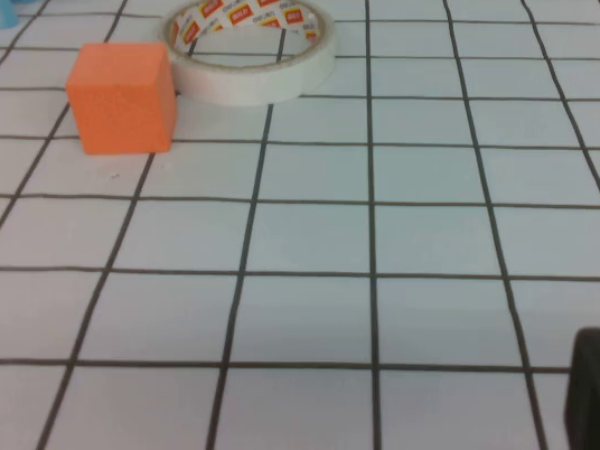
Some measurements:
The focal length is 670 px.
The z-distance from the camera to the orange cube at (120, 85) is 10.3 inches.
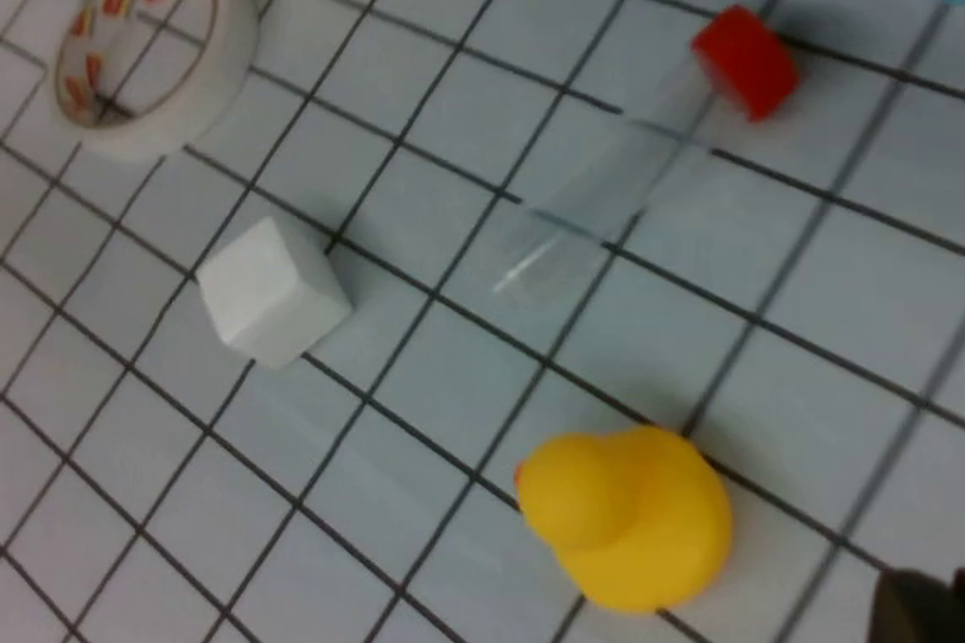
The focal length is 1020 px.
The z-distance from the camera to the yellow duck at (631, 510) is 10.8 inches.
